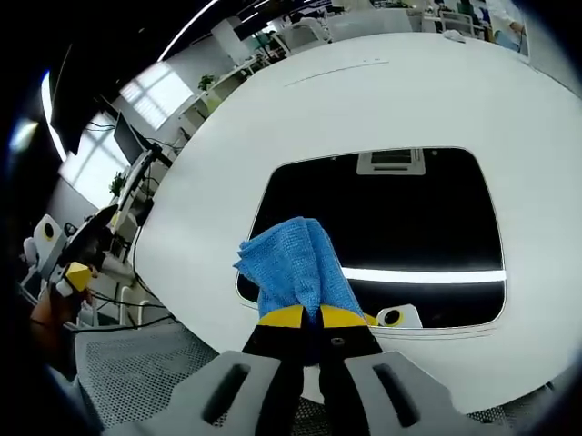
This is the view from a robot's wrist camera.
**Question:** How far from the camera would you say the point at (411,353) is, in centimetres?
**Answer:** Somewhere near 8.9 centimetres.

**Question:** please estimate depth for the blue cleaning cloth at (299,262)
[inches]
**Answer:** That's 4.5 inches.

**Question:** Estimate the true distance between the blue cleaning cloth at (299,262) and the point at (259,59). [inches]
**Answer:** Looks like 171.4 inches.

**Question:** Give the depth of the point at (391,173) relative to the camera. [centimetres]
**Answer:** Close to 15.8 centimetres.

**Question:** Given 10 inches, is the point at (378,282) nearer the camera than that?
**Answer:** Yes

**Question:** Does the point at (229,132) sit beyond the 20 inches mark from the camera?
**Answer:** No

